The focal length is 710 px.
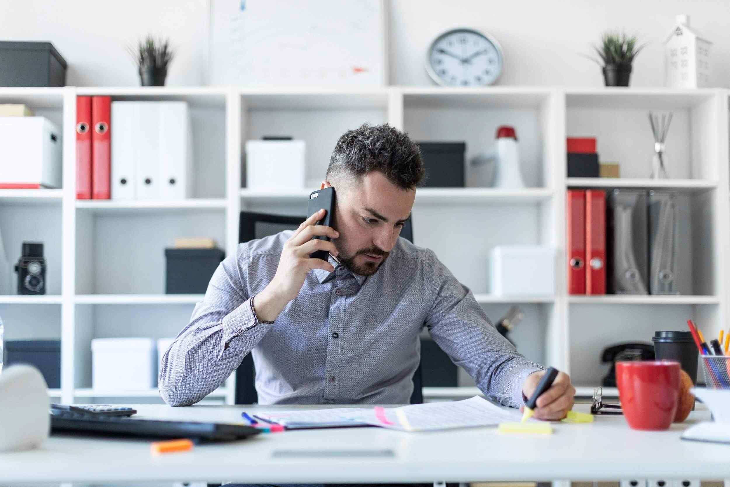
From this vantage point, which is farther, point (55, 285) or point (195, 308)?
point (55, 285)

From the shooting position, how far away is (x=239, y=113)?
2.71 meters

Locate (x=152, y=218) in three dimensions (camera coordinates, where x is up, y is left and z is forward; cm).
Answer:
(10, 89, 298)

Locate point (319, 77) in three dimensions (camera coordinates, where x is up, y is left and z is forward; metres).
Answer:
(0.68, 0.18, 2.91)

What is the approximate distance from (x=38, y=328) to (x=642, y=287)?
2.40 meters

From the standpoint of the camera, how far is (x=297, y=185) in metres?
2.72

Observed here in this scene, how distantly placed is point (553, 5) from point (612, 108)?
1.66 ft

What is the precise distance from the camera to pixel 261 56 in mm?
2900

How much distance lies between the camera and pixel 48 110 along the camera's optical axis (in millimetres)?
2947

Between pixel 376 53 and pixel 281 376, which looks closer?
pixel 281 376

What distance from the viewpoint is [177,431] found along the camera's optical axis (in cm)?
87

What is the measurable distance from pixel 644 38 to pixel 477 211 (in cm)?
102

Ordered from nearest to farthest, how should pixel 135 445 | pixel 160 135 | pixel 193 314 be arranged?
pixel 135 445, pixel 193 314, pixel 160 135

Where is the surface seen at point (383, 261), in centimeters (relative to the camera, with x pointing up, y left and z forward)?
(-4, -4, 156)

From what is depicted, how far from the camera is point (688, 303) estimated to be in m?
2.95

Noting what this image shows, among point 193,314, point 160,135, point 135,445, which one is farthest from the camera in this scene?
point 160,135

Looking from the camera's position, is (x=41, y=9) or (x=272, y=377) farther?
(x=41, y=9)

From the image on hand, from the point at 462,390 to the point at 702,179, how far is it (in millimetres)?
1302

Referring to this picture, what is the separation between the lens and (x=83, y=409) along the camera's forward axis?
3.46 ft

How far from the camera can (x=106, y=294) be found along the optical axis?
2955 mm

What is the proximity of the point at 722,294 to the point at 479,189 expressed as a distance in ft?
3.25

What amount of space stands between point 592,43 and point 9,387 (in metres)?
2.77

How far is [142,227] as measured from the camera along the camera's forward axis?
2973mm
